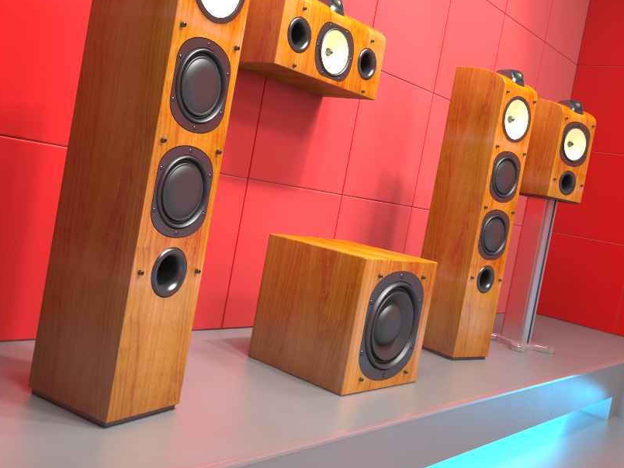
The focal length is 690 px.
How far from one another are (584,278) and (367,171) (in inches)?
75.5

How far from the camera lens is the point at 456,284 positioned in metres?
2.43

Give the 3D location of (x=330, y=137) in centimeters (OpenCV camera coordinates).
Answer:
(7, -35, 250)

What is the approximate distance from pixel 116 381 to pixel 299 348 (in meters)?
0.66

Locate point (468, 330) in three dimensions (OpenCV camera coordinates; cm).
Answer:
(55, 34, 245)

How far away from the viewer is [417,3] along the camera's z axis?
9.03 feet

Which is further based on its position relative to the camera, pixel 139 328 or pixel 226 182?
pixel 226 182

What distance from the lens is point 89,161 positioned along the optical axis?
4.39 ft

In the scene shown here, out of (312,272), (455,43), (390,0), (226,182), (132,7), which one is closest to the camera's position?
(132,7)

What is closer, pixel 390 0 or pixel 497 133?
pixel 497 133

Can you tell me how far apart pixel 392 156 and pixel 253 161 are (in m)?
0.78

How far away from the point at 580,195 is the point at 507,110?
698 millimetres

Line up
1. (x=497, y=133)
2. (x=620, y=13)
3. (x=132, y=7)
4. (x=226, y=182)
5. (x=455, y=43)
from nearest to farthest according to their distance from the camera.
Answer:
(x=132, y=7) < (x=226, y=182) < (x=497, y=133) < (x=455, y=43) < (x=620, y=13)

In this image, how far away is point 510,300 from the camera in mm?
2975

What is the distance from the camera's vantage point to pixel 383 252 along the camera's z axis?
2005mm

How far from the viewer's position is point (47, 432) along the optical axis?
1233 millimetres

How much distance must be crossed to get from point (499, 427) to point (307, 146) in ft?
3.65

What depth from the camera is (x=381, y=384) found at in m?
1.90

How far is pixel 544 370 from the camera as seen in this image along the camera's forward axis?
2.54 meters

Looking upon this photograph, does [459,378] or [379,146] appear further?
[379,146]

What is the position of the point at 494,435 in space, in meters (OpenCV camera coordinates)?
(0.55, 0.61, 2.10)

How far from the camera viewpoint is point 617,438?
2.74m

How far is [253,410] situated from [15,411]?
0.49 m
